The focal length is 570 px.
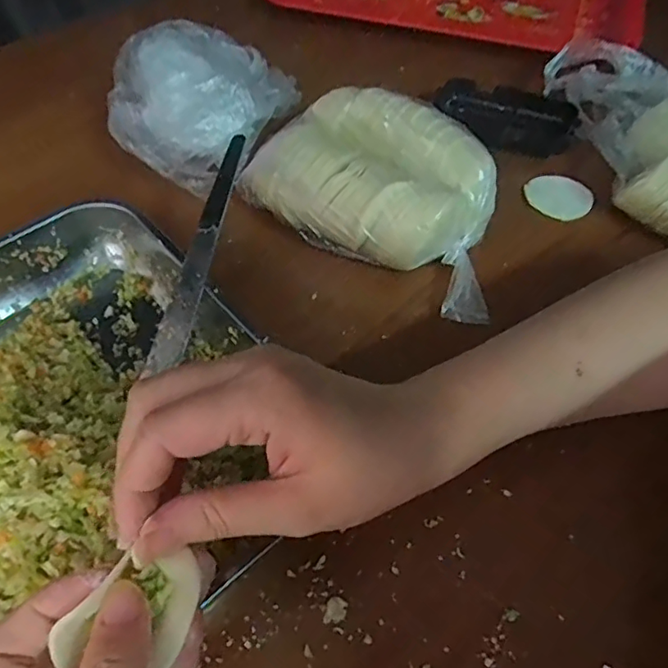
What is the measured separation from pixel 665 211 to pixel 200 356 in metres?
0.330

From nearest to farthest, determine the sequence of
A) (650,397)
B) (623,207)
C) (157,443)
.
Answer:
(157,443) < (650,397) < (623,207)

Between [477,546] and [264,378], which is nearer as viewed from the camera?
[264,378]

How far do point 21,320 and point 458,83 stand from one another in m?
0.386

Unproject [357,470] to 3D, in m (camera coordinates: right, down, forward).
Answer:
(0.009, 0.051, 0.213)

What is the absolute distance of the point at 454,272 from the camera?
37.3 centimetres

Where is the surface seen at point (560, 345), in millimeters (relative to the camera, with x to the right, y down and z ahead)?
(107, 5, 271)

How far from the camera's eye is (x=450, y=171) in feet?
1.224

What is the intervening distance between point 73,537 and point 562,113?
459 mm

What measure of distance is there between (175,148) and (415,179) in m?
0.168

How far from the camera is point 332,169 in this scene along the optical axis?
368mm

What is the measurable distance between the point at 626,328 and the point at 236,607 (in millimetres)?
227

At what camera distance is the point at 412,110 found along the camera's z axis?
0.392 metres

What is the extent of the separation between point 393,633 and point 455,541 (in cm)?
5.3

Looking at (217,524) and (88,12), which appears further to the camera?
(88,12)

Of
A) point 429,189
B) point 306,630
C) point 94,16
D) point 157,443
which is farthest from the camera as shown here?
point 94,16

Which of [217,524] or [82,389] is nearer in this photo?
[217,524]

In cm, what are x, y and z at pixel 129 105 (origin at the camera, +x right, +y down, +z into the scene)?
(-14.9, -16.6, 41.2)

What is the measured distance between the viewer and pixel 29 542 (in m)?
0.235

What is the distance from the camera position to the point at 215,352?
1.111 feet

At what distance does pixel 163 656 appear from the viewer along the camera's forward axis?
192mm

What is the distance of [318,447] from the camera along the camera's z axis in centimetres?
20.7

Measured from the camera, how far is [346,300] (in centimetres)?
37.5
